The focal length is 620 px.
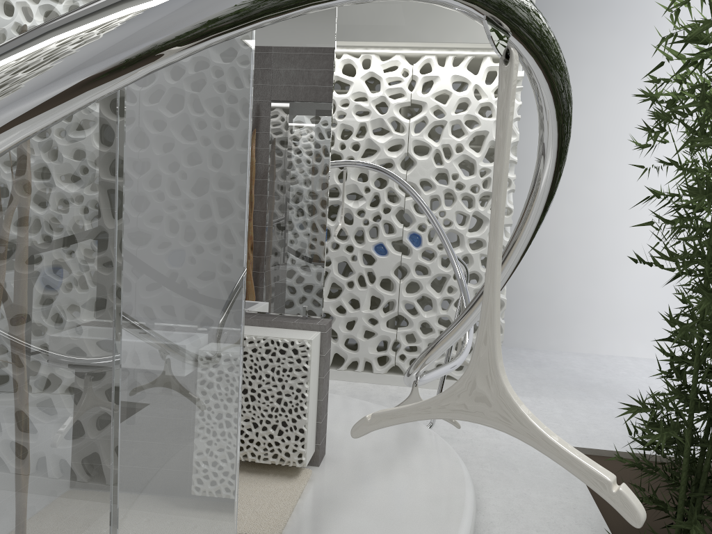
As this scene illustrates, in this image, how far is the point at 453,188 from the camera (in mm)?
5704

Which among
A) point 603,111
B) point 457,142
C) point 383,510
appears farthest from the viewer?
point 603,111

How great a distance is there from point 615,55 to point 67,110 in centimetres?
823

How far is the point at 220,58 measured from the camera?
1673 mm

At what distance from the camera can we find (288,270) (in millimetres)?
3677

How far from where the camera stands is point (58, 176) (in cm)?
124

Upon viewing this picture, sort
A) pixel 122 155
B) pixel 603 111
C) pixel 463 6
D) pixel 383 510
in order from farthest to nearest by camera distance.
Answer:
1. pixel 603 111
2. pixel 383 510
3. pixel 122 155
4. pixel 463 6

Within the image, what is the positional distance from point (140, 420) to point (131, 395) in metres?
0.08

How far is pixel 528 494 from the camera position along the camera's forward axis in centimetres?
375

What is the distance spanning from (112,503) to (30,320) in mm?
415

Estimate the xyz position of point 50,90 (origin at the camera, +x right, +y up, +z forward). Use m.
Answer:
(-0.20, 0.12, 0.41)

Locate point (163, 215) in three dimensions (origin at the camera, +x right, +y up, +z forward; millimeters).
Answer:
(-436, 117, 1395)

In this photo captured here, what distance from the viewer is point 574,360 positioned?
24.4 feet

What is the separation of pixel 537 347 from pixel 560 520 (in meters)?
4.68

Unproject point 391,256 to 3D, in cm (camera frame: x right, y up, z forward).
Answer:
(34, 10, 584)

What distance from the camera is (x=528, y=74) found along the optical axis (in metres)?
0.93

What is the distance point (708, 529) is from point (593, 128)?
5.29 metres

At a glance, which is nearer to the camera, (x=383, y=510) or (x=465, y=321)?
(x=465, y=321)

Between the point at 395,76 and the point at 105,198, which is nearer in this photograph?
the point at 105,198

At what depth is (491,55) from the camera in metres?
5.55

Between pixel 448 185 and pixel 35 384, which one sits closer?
pixel 35 384

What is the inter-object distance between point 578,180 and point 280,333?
553 centimetres

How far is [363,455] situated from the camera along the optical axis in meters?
3.82
